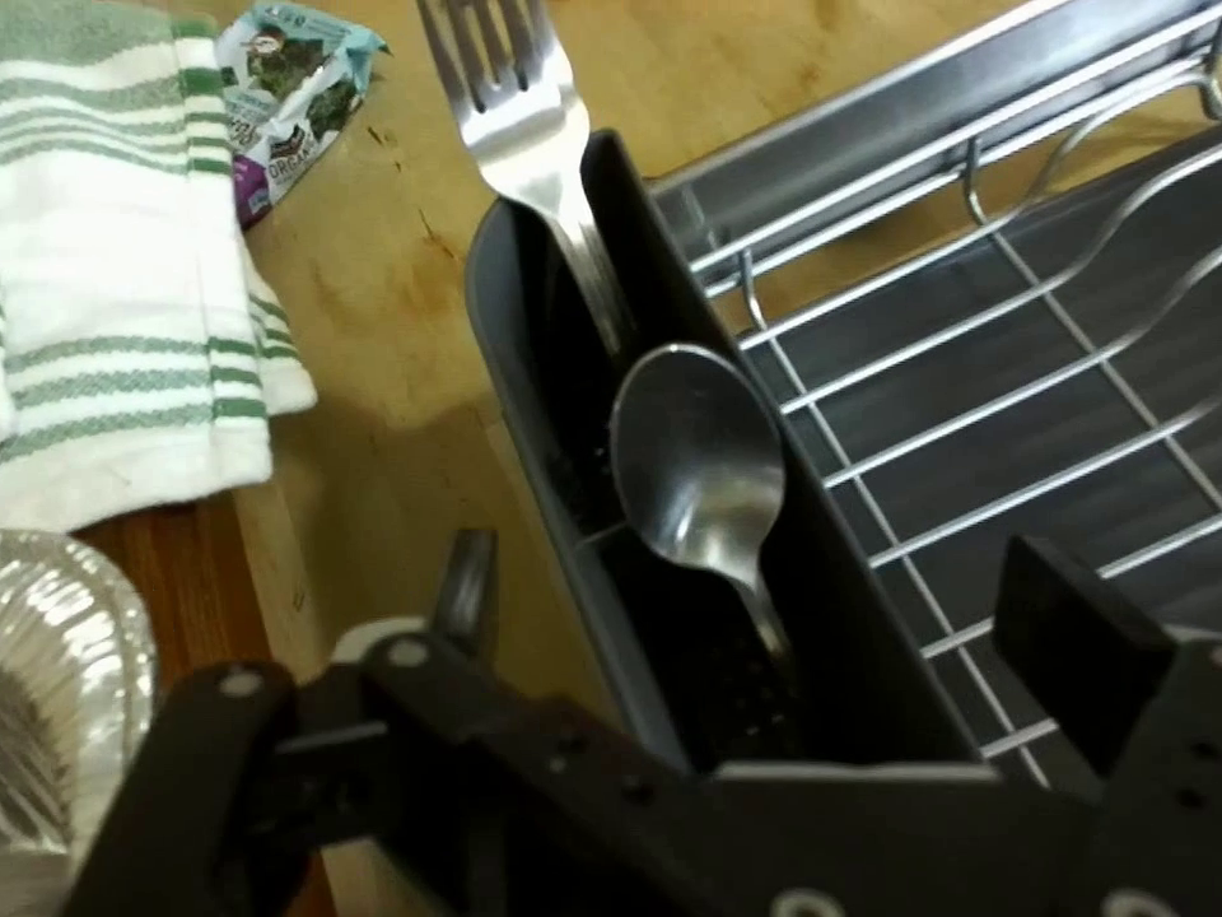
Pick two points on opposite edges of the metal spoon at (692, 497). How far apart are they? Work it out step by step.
Physical size ≈ 3.5 cm
Edge pixels: (619, 497), (784, 497)
Size in the image = 784 − 619 = 165 px
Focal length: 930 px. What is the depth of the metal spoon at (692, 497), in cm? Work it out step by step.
Depth = focal length × physical size / size in the image = 930 × 3.5 / 165 = 19.7 cm
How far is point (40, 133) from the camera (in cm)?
30.1
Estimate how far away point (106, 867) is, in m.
0.081
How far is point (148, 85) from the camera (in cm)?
33.1
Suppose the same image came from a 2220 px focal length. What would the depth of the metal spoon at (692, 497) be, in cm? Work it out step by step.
Depth = focal length × physical size / size in the image = 2220 × 3.5 / 165 = 47.1 cm
